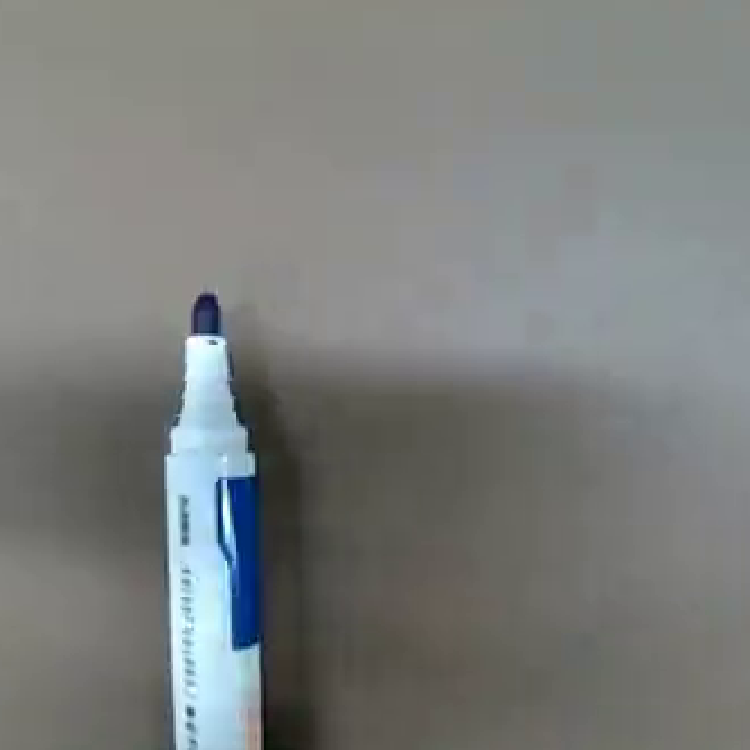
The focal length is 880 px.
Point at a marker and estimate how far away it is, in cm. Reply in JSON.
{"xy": [215, 618], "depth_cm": 13.5}
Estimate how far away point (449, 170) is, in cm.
13.8
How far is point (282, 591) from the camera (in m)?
0.152
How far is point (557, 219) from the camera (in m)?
0.136
